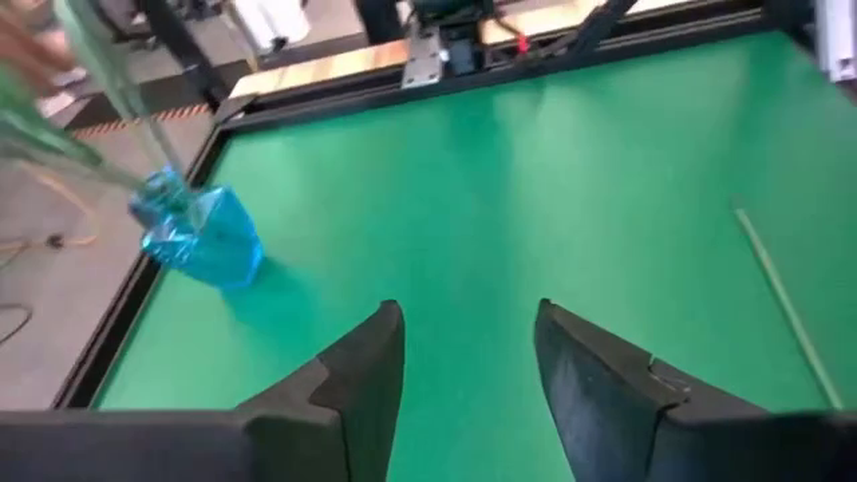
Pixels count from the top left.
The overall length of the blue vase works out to 13 cm.
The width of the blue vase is 8 cm.
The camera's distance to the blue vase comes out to 38 cm.
